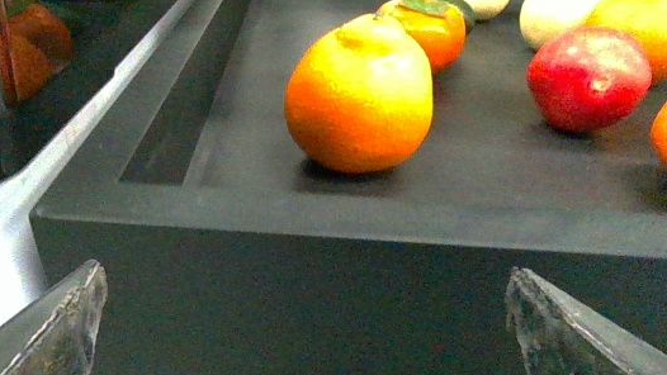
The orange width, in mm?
93mm
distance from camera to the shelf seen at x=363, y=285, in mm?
178mm
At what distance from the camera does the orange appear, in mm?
271mm
